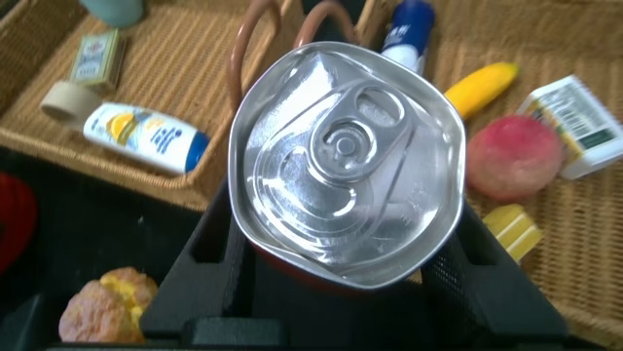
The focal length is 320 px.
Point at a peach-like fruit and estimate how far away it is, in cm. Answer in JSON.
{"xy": [514, 157], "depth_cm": 24.2}
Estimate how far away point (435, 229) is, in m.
0.086
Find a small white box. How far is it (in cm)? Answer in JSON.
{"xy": [571, 123], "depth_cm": 26.5}
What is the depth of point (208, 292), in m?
0.080
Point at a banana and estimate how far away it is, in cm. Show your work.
Pixel: (481, 88)
Edge pixels: (475, 72), (494, 99)
Size in the image = sqrt((494 - 475)^2 + (99 - 72)^2) = 33 px
Physical size: about 3.2 cm
Distance = focal length * physical size / size in the image = 320 * 3.2 / 33 = 31.0 cm
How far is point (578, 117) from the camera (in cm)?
26.6
